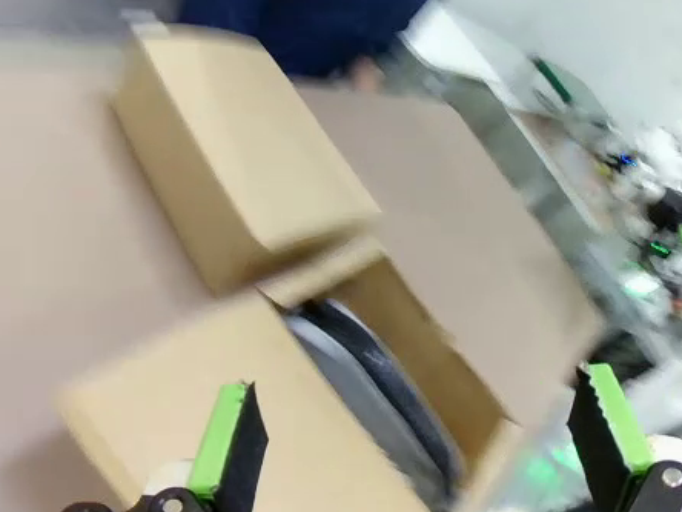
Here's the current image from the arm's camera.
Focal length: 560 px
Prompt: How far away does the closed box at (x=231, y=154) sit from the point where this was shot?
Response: The depth is 47.6 cm.

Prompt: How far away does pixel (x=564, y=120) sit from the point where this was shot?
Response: The depth is 236.7 cm.

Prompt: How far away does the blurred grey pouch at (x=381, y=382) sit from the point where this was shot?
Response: The depth is 43.1 cm.

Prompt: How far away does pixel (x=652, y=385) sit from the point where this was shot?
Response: The depth is 88.7 cm.

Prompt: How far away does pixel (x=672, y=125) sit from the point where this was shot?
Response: The depth is 296.3 cm.

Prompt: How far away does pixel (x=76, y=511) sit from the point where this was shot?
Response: The depth is 8.9 cm.

